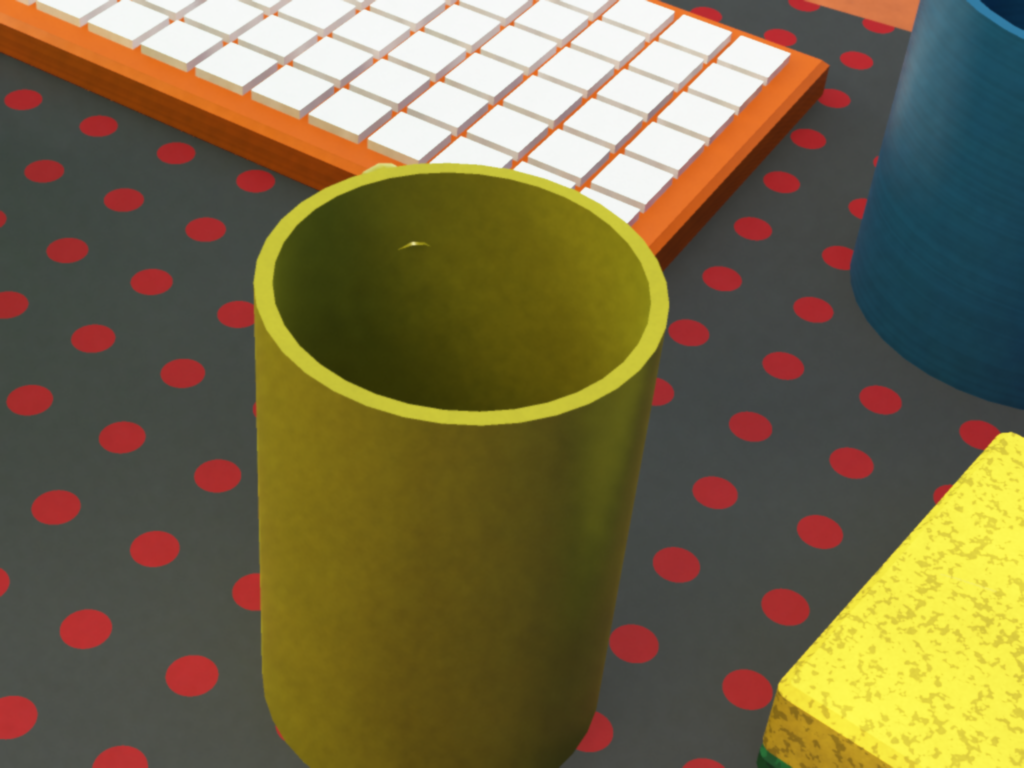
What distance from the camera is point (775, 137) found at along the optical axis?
1.640 feet

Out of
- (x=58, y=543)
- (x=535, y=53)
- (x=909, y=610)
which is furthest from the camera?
(x=535, y=53)

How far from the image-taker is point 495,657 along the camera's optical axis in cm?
30.3

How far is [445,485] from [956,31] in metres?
0.187

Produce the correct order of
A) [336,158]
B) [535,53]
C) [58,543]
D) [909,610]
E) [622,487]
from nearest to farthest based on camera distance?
[622,487]
[909,610]
[58,543]
[336,158]
[535,53]

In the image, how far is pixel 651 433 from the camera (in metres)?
0.414

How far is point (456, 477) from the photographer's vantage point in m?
0.272

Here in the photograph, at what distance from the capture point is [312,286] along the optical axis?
31.2cm

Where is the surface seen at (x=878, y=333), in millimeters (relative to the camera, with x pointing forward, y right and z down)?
(447, 93, -13)

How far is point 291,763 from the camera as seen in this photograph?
33.7 centimetres

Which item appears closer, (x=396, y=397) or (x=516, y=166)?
(x=396, y=397)

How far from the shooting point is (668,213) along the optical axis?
0.455m

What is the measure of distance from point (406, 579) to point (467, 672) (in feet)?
0.084

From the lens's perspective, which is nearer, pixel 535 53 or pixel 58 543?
pixel 58 543

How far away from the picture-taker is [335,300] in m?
0.320

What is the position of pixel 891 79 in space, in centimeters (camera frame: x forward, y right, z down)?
(54.0, 11.6, -9.3)

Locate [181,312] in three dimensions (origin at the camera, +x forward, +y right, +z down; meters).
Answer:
(0.432, -0.081, -0.018)

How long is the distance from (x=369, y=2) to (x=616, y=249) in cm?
24.0

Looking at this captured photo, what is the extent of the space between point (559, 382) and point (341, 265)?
0.049m

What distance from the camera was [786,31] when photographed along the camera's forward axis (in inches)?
21.91

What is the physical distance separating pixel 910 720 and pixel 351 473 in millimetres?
118

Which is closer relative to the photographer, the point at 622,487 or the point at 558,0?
the point at 622,487

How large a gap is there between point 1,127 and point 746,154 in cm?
20.4
